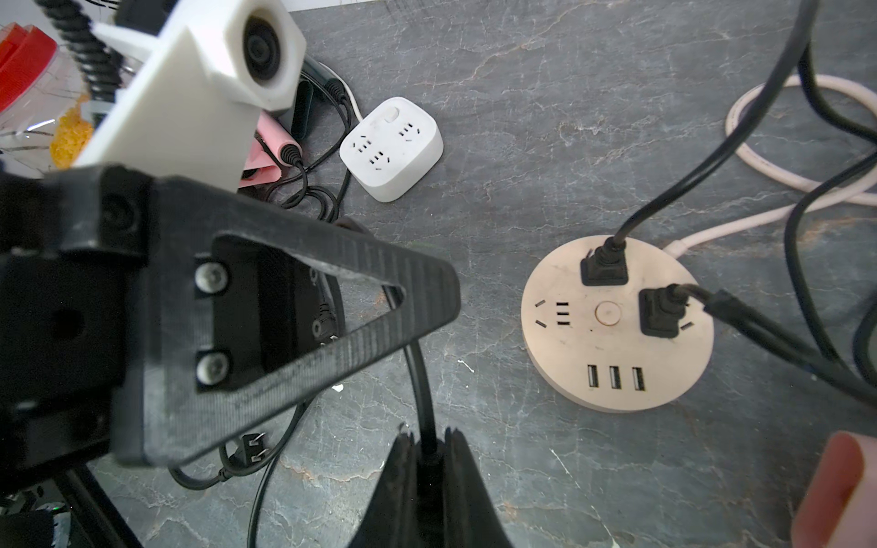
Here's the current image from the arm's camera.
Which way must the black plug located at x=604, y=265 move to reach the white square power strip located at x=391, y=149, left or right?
left
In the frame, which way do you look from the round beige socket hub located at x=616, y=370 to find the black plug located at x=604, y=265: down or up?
up
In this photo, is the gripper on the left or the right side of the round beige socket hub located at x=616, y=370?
left
